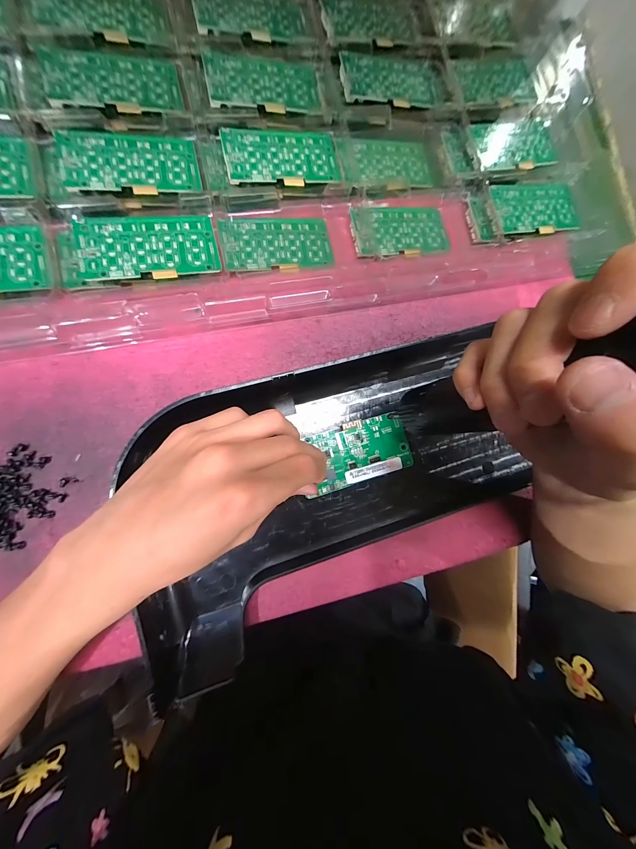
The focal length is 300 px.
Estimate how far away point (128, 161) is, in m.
0.224
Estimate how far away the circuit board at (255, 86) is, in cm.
25.2
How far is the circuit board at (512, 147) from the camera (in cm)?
29.0
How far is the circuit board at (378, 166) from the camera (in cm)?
27.9
